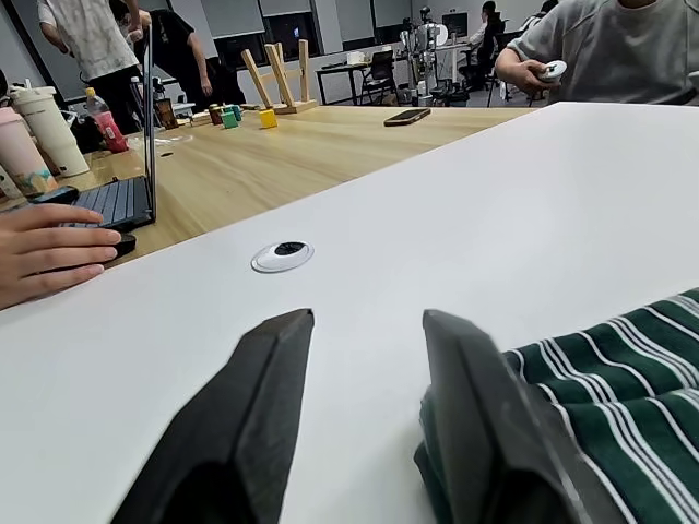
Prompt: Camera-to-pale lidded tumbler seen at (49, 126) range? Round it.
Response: 31 inches

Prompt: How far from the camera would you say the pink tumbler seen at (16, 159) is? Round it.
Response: 27 inches

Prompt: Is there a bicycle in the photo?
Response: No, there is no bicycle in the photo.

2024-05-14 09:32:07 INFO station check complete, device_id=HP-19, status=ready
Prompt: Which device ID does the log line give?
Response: The log line gives the device ID HP-19.

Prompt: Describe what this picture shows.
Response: A dark two-jawed gripper reaches over a white tabletop beside a green and white striped cloth, with a laptop, tumblers, a wooden stand and several people in a room behind it.

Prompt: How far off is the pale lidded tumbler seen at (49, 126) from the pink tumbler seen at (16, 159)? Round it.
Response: 7 inches

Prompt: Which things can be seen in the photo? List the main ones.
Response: Gripper jaws, striped cloth, laptop, phone, tumblers, wooden stand, colored blocks, chairs, people

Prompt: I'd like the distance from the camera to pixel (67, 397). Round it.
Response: 8 inches

